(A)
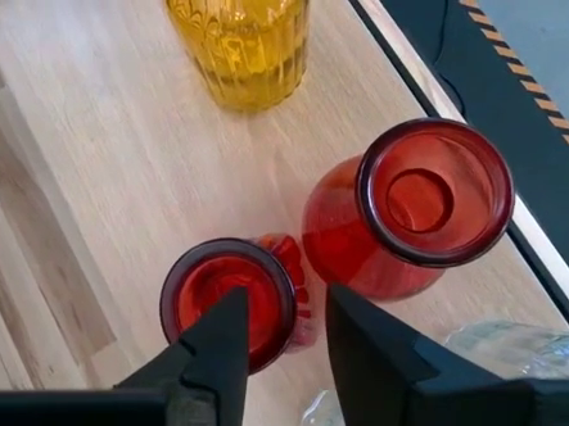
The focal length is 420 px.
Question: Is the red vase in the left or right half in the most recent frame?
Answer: right

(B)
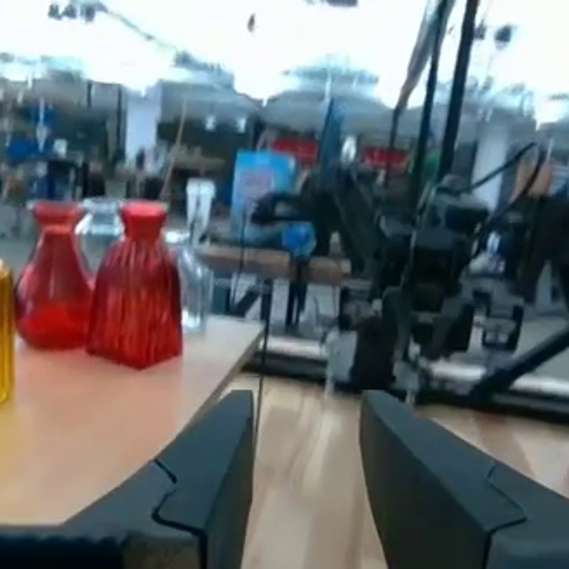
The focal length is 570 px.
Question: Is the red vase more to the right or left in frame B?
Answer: left

